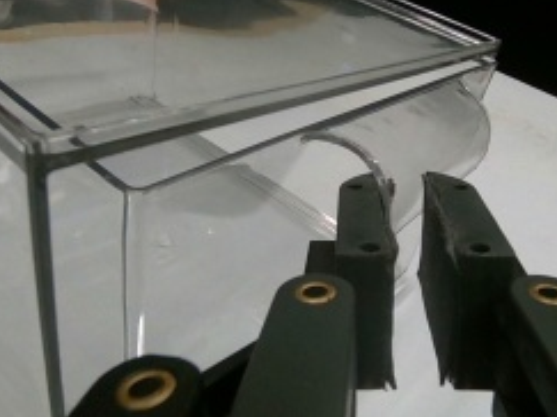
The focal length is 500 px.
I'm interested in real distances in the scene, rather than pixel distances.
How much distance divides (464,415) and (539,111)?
1.280ft

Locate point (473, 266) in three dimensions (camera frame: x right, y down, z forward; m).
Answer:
(0.029, 0.009, 0.072)

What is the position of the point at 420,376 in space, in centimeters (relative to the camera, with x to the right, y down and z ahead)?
(5.4, 6.3, 18.3)

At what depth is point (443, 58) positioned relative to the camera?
12.1cm

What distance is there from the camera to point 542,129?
0.420 metres

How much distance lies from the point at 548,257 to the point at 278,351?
0.252 m

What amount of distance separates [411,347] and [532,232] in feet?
0.446

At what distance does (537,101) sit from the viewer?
48.4 cm

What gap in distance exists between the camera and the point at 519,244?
0.267 meters

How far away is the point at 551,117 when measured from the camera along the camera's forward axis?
0.452 m

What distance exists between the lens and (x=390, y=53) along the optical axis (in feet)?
0.603

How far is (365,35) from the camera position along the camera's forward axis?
190 millimetres

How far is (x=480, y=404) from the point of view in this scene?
17.7 centimetres

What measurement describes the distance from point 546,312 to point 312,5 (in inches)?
6.89

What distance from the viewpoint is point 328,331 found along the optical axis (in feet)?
0.204

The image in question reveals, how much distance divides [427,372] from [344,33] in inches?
5.38

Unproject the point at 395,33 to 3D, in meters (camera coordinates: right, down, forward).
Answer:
(0.044, -0.067, 0.183)
